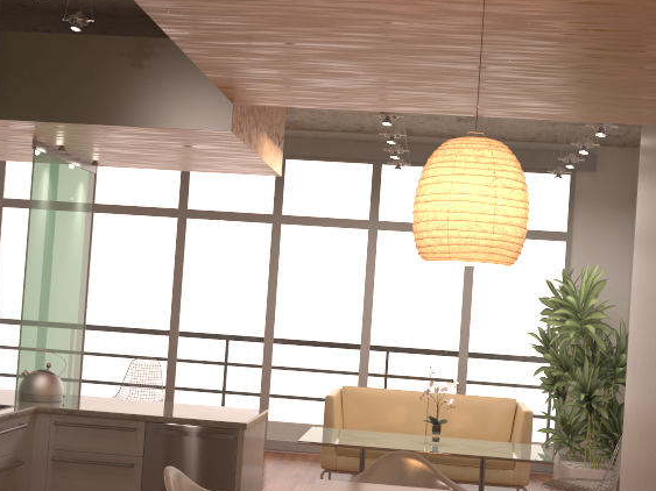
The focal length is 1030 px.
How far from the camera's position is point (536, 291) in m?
10.6

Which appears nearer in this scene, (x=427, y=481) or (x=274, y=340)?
(x=427, y=481)

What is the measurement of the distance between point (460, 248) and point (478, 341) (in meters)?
7.22

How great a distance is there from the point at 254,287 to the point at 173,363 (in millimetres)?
1186

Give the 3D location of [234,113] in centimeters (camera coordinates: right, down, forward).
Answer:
(-59, -83, 654)

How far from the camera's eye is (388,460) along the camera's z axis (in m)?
5.15

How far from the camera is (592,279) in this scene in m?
8.95

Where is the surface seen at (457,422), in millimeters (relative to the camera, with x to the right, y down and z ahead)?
(1175, 1616, 9296)

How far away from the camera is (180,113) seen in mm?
6510

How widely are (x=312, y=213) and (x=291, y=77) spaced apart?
17.3 feet

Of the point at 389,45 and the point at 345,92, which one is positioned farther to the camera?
the point at 345,92

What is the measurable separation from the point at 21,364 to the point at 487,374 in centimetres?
500

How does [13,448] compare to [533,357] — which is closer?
[13,448]

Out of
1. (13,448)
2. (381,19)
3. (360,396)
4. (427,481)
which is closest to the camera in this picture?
(381,19)

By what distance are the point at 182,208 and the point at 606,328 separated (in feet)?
15.2

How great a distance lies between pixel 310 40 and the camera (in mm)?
4777

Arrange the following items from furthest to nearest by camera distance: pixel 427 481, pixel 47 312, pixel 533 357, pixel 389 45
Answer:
pixel 533 357, pixel 47 312, pixel 427 481, pixel 389 45

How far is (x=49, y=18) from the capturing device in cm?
706

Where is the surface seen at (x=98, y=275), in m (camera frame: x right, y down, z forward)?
(-2.46, 0.32, 11.03)

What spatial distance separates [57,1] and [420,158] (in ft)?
16.2

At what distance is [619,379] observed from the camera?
8.78m

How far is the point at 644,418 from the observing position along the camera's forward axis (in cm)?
593

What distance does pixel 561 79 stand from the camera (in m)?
5.21
